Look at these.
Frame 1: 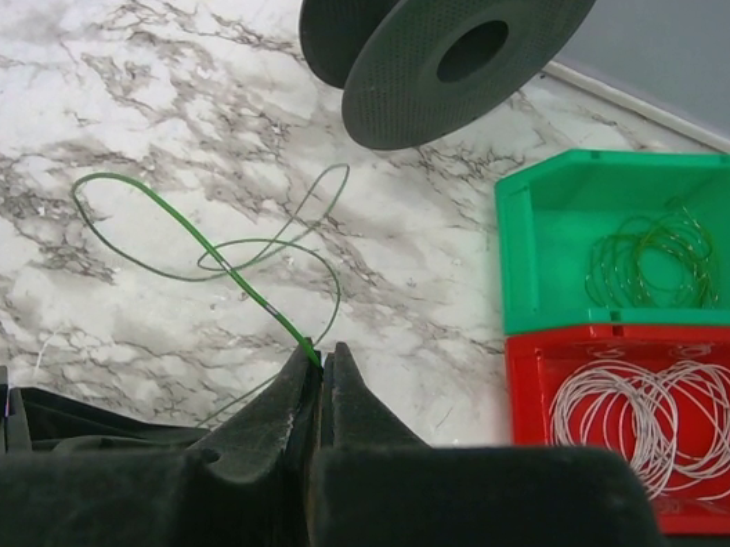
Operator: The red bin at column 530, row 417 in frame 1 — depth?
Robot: approx. 361 mm
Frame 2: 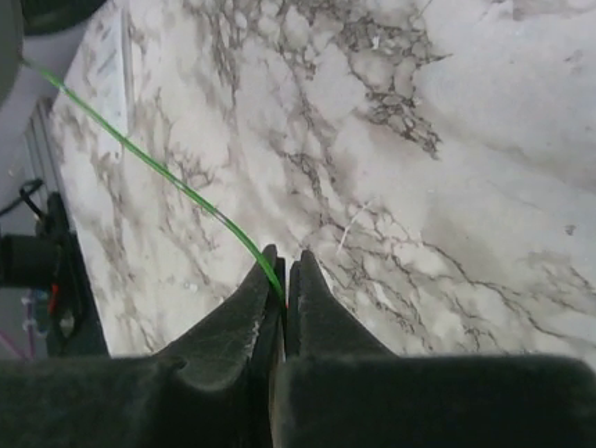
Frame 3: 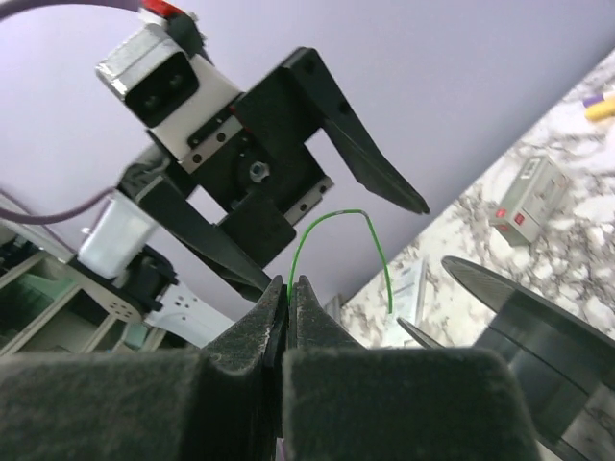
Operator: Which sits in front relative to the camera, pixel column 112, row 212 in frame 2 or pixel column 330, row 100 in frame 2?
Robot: pixel column 330, row 100 in frame 2
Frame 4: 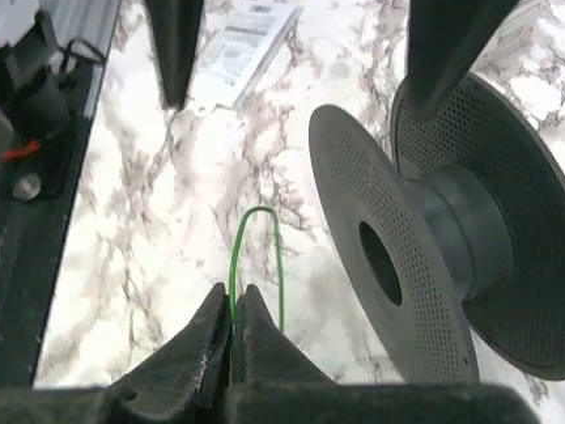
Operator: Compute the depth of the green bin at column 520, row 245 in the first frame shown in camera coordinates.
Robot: approx. 396 mm
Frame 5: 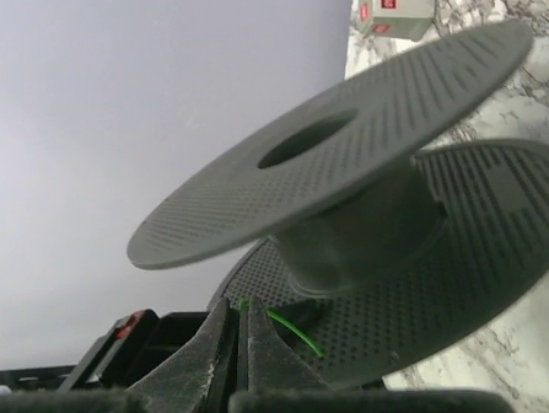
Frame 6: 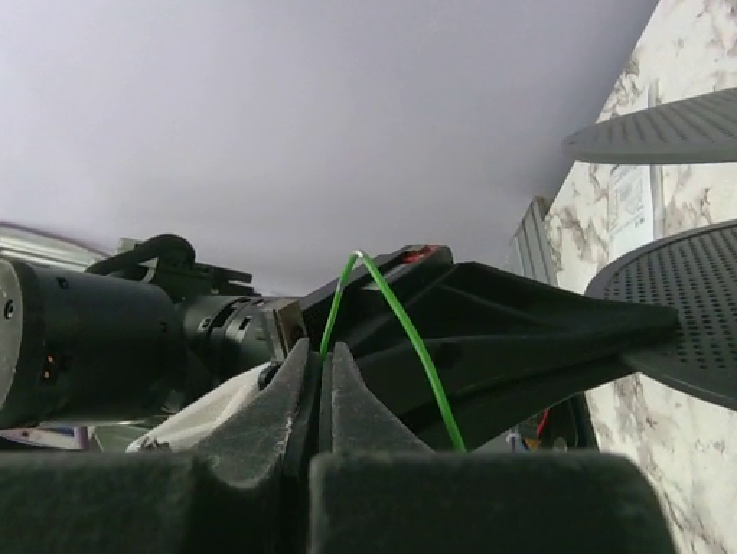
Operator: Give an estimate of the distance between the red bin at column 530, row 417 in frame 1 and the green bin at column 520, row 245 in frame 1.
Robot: approx. 122 mm
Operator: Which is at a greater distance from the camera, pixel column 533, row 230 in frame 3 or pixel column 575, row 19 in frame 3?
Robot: pixel column 575, row 19 in frame 3
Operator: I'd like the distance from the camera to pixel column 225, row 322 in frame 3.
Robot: approx. 570 mm
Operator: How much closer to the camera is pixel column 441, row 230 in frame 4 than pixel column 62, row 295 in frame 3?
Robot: 2028 mm
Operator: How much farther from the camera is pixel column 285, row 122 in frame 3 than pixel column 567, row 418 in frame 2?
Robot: 212 mm
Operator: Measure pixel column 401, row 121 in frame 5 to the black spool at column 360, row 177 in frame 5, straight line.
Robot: approx. 39 mm
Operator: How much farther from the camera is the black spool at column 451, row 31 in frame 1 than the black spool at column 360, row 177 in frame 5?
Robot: 199 mm
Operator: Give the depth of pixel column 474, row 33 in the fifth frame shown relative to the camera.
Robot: approx. 219 mm
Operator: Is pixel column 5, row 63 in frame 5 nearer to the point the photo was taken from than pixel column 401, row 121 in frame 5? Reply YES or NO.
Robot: NO
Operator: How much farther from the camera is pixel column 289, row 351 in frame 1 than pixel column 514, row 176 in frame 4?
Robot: 156 mm
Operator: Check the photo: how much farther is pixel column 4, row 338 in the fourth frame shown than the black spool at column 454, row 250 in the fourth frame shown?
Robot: approx. 148 mm
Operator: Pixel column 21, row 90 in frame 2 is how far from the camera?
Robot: approx. 806 mm
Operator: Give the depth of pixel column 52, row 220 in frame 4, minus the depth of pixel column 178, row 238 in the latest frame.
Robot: 195 mm
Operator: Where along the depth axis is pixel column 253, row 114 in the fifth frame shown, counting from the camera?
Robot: approx. 722 mm
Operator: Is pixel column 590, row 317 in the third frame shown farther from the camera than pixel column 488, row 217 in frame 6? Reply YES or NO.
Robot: NO
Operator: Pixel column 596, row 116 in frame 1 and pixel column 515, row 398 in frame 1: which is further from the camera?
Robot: pixel column 596, row 116 in frame 1
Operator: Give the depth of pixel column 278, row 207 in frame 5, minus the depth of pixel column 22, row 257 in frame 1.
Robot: -272 mm
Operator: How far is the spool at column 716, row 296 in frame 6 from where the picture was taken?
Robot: approx. 201 mm
